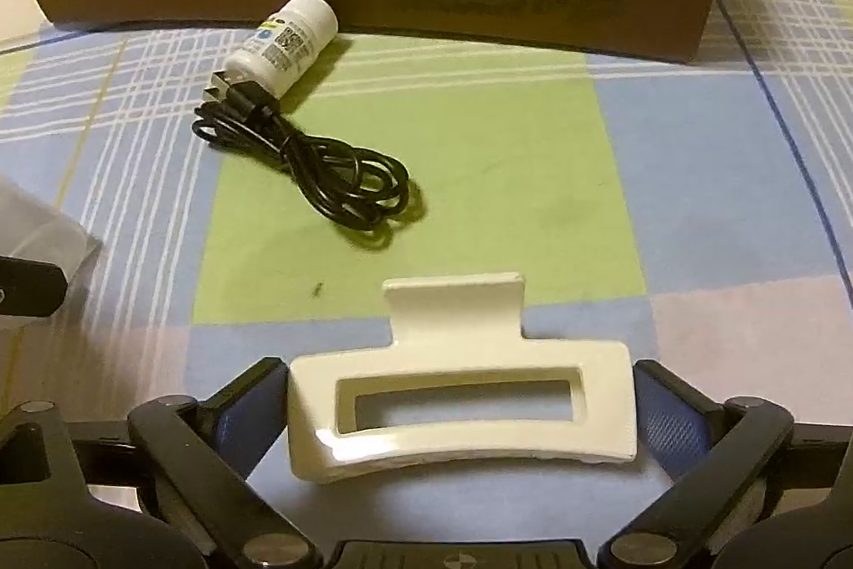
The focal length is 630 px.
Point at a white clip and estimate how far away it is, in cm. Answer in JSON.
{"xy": [453, 328], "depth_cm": 14.1}
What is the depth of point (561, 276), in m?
0.196
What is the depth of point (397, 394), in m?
0.153
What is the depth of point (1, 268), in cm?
15.0
